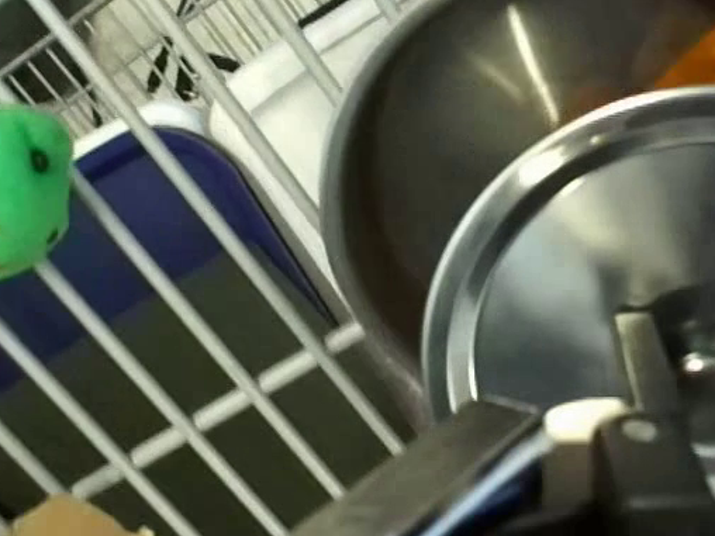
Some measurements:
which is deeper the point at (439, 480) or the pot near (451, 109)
the pot near (451, 109)
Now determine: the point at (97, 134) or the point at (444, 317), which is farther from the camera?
The point at (97, 134) is further away.
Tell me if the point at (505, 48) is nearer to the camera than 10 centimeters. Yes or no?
no
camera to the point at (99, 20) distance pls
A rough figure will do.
Maybe 94 centimeters.
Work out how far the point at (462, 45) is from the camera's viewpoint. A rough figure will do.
19 centimeters from the camera.
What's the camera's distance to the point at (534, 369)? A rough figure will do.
Roughly 18 centimeters.
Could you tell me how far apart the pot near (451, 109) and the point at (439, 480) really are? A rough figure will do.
Just about 10 centimeters.
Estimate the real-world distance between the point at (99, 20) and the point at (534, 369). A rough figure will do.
Approximately 83 centimeters.
